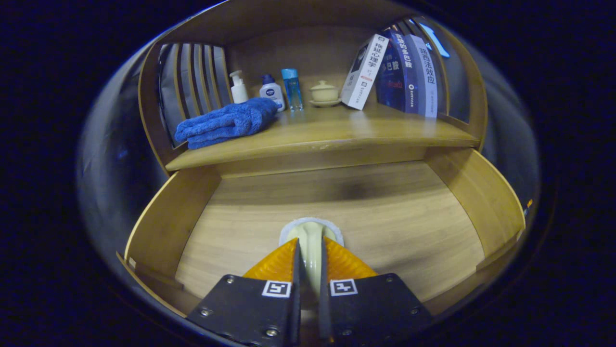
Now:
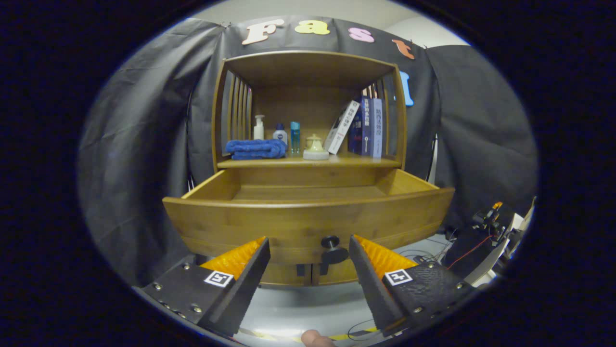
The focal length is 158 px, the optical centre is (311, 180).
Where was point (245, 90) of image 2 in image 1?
[207, 50]
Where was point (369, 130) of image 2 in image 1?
[413, 75]
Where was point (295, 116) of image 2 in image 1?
[290, 64]
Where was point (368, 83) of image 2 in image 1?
[391, 22]
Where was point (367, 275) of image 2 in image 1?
on the gripper
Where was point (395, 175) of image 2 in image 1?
[468, 158]
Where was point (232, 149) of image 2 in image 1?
[181, 135]
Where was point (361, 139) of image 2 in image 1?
[403, 86]
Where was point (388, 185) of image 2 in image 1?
[453, 171]
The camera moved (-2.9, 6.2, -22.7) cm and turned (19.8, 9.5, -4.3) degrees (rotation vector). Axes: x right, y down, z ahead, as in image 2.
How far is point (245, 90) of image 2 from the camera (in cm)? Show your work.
In image 1: (207, 50)
Lens distortion: too large to triangulate
Depth by eye ~ 51.5 cm
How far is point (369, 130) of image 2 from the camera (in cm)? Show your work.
In image 1: (413, 75)
Lens distortion: too large to triangulate
Depth by eye ~ 52.8 cm
